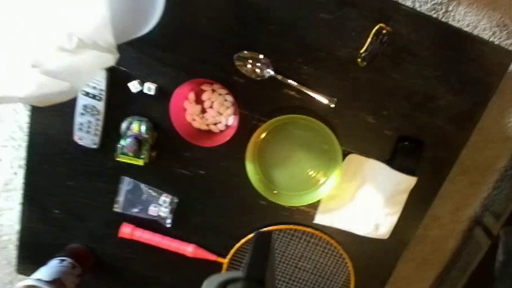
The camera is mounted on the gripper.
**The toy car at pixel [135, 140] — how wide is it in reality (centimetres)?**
I'd estimate 6.0cm.

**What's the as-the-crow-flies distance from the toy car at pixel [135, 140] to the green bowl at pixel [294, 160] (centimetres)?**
29.7cm or so.

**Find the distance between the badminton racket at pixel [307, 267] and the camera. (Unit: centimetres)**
94.3cm, roughly.

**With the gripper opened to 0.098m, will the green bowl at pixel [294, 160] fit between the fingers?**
no

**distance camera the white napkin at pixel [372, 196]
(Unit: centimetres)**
Estimated at 85.9cm.

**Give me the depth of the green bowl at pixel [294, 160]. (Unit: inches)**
Roughly 32.3in.

